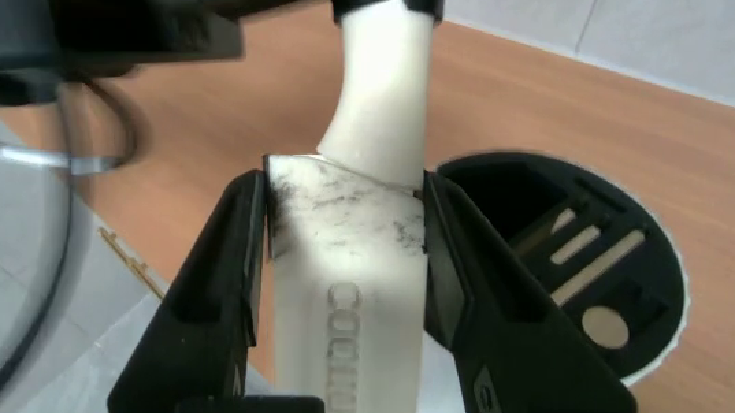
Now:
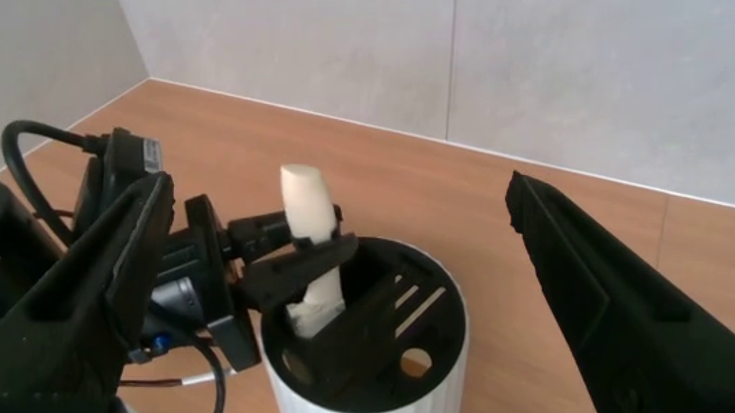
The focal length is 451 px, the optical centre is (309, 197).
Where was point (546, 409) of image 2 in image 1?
[678, 384]
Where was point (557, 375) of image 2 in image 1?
[696, 347]
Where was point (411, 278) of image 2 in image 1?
[587, 211]
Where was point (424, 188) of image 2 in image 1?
[540, 107]
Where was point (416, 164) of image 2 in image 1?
[532, 78]
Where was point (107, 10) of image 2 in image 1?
out of view
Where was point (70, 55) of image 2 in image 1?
out of view
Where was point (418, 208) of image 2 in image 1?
[531, 130]
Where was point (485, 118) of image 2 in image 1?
[638, 27]
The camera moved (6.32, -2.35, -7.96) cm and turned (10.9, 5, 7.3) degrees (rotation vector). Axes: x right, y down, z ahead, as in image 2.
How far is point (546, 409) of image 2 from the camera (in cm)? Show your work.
In image 1: (678, 384)
Lens distortion: small
Corrected for the turn = (678, 384) rotated by (-10.9, -5, -7.3) degrees = (671, 427)
Shift in x = 671 - 546 = 125 px
Pixels from centre = 671 - 309 = 362 px
Depth = (focal length * move right - pixels from centre * move ahead) / shift = (451 * 6.32 - 362 * (-7.96)) / 125 = (2850.32 - (-2881.52)) / 125 = 5731.84 / 125 = 45.9 cm
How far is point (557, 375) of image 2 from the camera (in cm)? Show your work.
In image 1: (696, 347)
Lens distortion: small
Corrected for the turn = (696, 347) rotated by (-10.9, -5, -7.3) degrees = (677, 385)
Shift in x = 677 - 557 = 120 px
Pixels from centre = 677 - 309 = 368 px
Depth = (focal length * move right - pixels from centre * move ahead) / shift = (451 * 6.32 - 368 * (-7.96)) / 120 = (2850.32 - (-2929.28)) / 120 = 5779.6 / 120 = 48.2 cm
